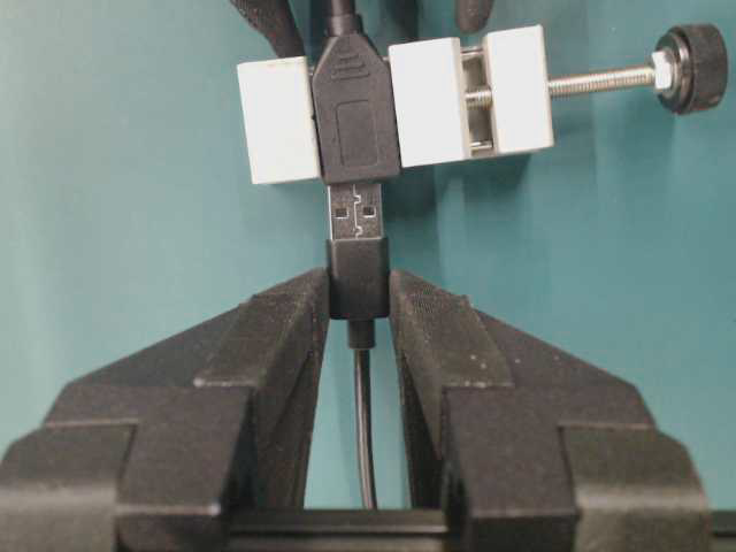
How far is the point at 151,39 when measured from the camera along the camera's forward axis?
0.629ft

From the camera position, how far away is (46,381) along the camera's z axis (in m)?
0.197

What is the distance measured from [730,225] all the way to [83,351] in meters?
0.171

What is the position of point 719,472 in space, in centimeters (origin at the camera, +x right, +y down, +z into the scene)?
(9.2, 4.8, 19.4)

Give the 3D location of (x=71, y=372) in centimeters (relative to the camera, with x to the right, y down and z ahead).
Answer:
(-7.7, 2.2, 19.7)

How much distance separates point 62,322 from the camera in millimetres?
197

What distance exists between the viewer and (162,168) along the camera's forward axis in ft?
0.641

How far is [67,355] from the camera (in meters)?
0.196

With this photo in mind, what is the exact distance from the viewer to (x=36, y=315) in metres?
0.196

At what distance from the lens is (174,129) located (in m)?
0.194

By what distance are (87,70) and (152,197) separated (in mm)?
36

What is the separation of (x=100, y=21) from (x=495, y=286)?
0.122 metres

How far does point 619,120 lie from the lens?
187mm

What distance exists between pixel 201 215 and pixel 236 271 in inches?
0.69
